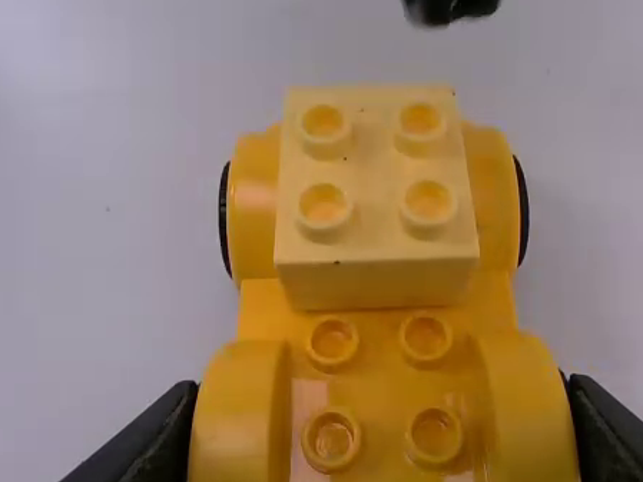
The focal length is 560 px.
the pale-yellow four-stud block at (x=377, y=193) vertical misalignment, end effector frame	up by 0.037 m
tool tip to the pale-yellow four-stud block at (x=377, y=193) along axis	1 centimetre
